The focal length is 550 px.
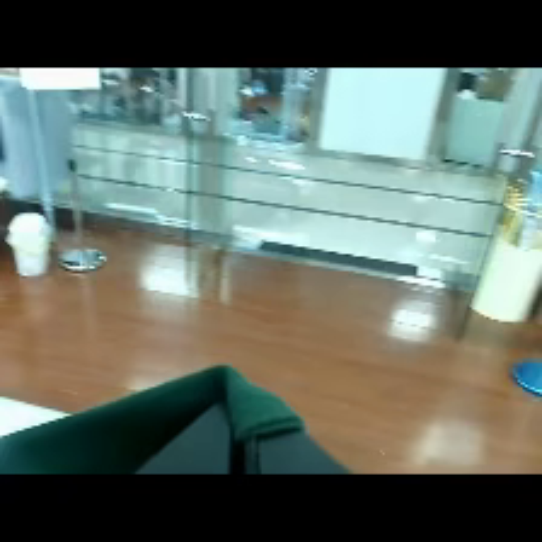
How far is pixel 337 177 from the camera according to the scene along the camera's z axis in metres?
1.448

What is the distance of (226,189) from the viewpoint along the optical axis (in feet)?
5.158

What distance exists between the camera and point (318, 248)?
61.84 inches

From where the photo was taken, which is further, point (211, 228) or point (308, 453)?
point (211, 228)

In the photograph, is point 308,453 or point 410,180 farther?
point 410,180

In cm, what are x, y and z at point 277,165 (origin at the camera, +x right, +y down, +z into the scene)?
(11.2, -36.3, 148.5)

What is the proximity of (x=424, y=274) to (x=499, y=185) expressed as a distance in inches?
11.68

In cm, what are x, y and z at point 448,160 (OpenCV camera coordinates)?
(50.5, -33.2, 131.4)

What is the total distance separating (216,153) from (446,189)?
605 mm

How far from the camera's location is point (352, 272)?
4.990 feet

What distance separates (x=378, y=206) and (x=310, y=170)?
0.661ft

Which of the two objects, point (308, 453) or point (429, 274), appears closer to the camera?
point (308, 453)

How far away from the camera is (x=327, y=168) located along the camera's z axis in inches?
56.81

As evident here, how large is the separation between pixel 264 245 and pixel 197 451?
1.489 m

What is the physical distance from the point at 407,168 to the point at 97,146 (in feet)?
2.880

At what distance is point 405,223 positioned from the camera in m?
1.448

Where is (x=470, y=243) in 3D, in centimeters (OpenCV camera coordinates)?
(59.6, -14.7, 140.6)

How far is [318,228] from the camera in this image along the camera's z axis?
1.546 m

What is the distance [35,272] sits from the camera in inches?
56.30

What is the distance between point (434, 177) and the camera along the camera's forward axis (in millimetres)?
1356

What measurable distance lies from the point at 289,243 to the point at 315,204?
0.143 meters
